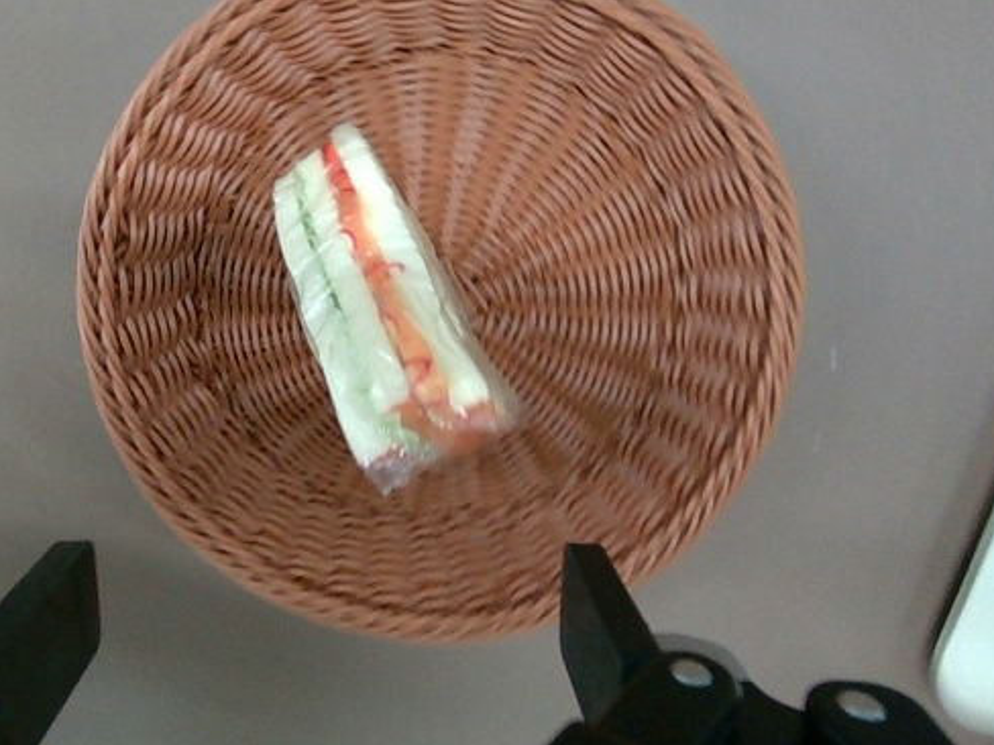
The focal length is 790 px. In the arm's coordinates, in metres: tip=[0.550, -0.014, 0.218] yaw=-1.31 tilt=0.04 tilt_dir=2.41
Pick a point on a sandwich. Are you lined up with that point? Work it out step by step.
Sandwich: at (388, 312)
Where the gripper would land: (365, 411)
Offset right in the picture ≈ 0.006 m
Offset up in the picture ≈ 0.027 m
Picture right, in the arm's axes = (cos(yaw), sin(yaw)) = (cos(-1.31), sin(-1.31)) = (0.258, -0.966)
Picture up, in the arm's axes = (-sin(yaw), cos(yaw)) = (0.966, 0.258)
Move = offset right * picture right + offset up * picture up = 0.006 * (0.258, -0.966) + 0.027 * (0.966, 0.258) = (0.028, 0.001) m
New position = tip + move = (0.550, -0.014) + (0.028, 0.001) = (0.578, -0.013) m
Distance to move = sqrt(0.028^2 + 0.001^2) = 0.028 m
Lined up (within 0.02 m)? 0.028 >= 0.02, so no
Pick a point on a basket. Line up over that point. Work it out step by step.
Basket: at (667, 312)
Where the gripper would land: (365, 411)
Offset right in the picture ≈ 0.129 m
Offset up in the picture ≈ 0.009 m
Picture right, in the arm's axes = (cos(yaw), sin(yaw)) = (cos(-1.31), sin(-1.31)) = (0.258, -0.966)
Picture up, in the arm's axes = (-sin(yaw), cos(yaw)) = (0.966, 0.258)
Move = offset right * picture right + offset up * picture up = 0.129 * (0.258, -0.966) + 0.009 * (0.966, 0.258) = (0.042, -0.122) m
New position = tip + move = (0.550, -0.014) + (0.042, -0.122) = (0.592, -0.136) m
Distance to move = sqrt(0.042^2 + (-0.122)^2) = 0.129 m
Already lined up (within 0.02 m)? 0.129 >= 0.02, so no
